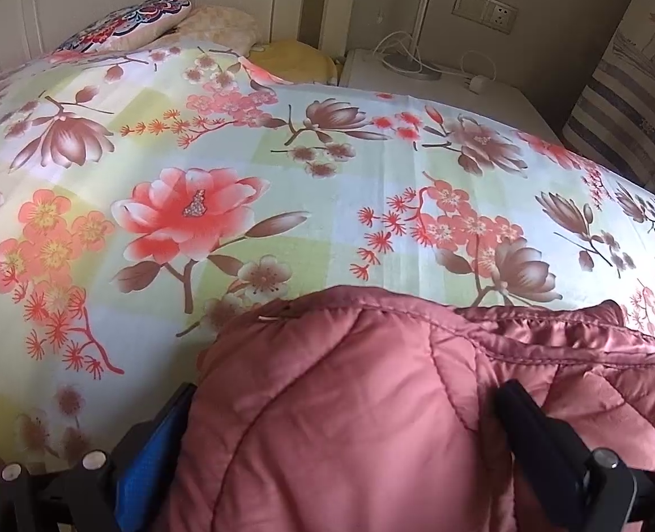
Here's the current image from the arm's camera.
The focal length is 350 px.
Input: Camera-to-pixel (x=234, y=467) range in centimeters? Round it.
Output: 9
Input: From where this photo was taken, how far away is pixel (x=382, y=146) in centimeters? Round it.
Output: 24
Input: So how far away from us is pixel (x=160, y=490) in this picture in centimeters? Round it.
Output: 8
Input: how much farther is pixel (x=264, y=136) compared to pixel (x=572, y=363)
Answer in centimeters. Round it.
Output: 13
